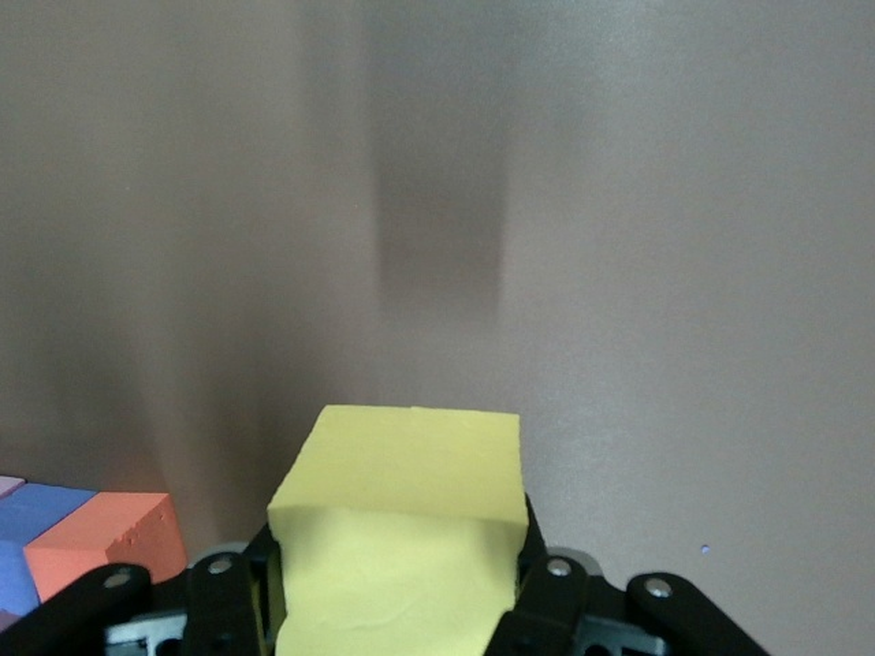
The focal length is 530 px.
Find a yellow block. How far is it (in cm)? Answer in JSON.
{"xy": [399, 520], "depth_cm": 12.2}
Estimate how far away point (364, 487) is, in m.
0.13
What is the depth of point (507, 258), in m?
0.28
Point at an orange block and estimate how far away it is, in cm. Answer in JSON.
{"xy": [119, 526], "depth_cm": 33.8}
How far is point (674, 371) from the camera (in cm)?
28.5
